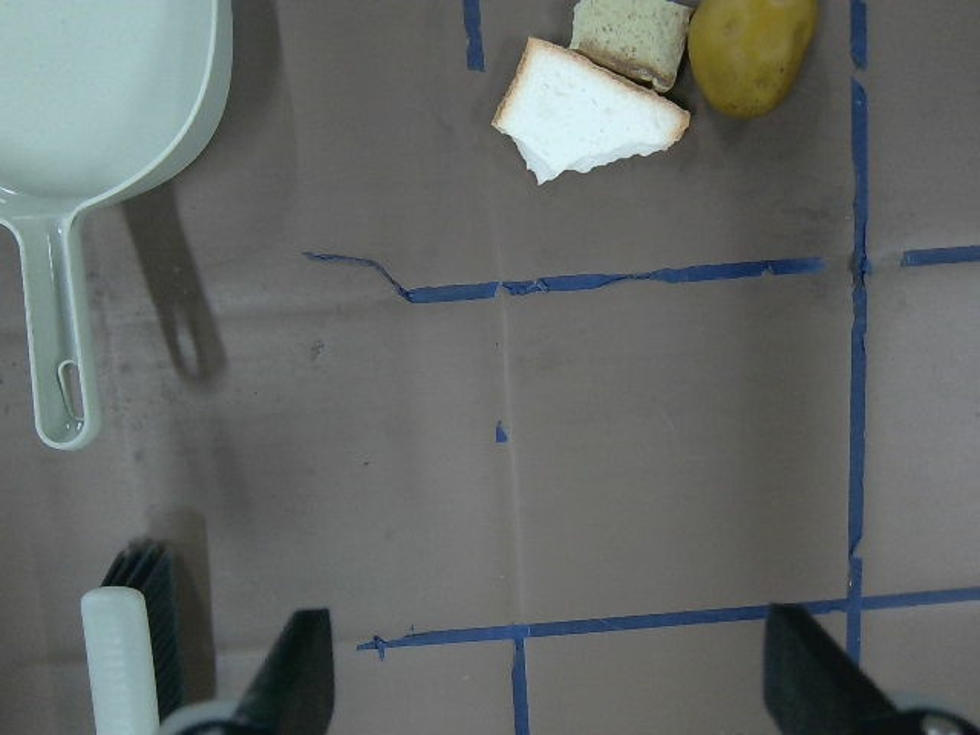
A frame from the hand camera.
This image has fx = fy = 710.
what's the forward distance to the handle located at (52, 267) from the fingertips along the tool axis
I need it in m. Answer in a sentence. To be level with the handle located at (52, 267), the gripper must still advance 0.237m.
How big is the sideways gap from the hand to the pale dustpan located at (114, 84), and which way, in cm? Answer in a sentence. The lateral move that lines the hand up with the pale dustpan located at (114, 84) is 24.5cm to the left.
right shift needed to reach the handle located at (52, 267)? no
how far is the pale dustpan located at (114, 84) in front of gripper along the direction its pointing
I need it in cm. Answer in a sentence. In the pointing direction, the distance still to close between the jaws and the pale dustpan located at (114, 84) is 29.7cm.
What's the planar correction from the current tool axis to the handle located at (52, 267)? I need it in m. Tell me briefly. Shift 0.253m to the left and 0.087m up.
